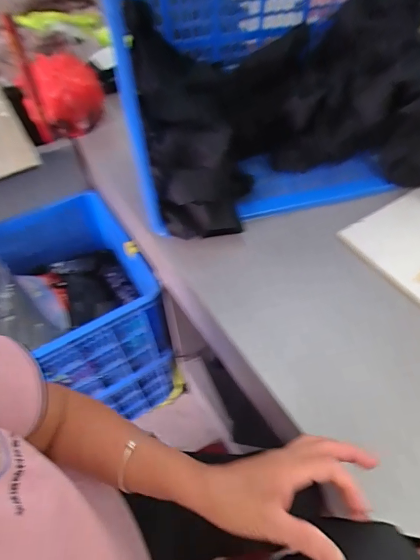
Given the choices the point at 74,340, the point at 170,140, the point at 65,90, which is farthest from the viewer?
the point at 65,90

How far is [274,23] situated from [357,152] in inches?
12.13

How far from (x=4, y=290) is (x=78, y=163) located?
1.142 feet

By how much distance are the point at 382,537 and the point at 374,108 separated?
2.116 ft

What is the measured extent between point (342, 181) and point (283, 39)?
0.931 feet

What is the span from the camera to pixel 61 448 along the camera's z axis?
0.38m

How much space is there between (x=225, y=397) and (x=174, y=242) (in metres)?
0.58

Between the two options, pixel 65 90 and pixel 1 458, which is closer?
pixel 1 458

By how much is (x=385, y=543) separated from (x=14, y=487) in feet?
0.94

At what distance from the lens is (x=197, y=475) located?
1.105 ft

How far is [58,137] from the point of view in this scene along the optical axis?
88.9cm

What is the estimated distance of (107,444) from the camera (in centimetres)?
38.3

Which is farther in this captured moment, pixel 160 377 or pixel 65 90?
pixel 160 377

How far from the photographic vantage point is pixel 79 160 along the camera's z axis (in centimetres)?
87.8

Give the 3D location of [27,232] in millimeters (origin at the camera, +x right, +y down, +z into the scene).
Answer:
(-460, -120, 926)

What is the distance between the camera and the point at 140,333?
33.80 inches

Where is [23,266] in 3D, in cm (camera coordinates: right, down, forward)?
(-49.7, -3.5, 98.0)

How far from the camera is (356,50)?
66.8 centimetres

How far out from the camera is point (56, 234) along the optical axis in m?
0.97

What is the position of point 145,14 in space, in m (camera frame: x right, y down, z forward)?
(-0.116, -0.474, 0.656)

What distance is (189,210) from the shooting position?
2.044 ft

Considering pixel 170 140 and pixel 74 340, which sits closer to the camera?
pixel 170 140

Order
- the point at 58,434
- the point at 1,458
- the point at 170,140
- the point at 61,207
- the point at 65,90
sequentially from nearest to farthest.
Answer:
the point at 1,458
the point at 58,434
the point at 170,140
the point at 65,90
the point at 61,207
